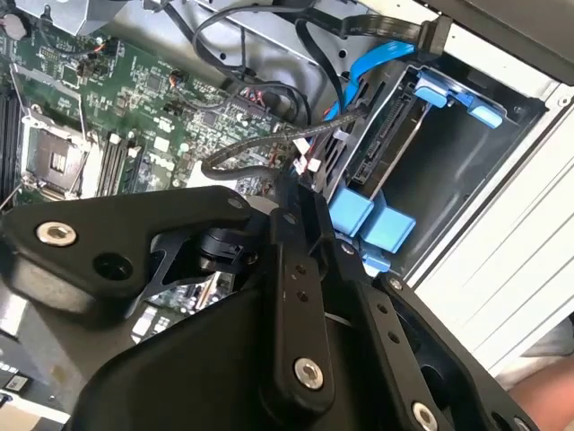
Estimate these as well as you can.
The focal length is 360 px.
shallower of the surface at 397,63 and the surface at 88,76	the surface at 397,63
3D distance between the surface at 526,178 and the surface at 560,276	139 mm
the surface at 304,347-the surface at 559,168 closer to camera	the surface at 304,347
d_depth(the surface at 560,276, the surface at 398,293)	292 mm
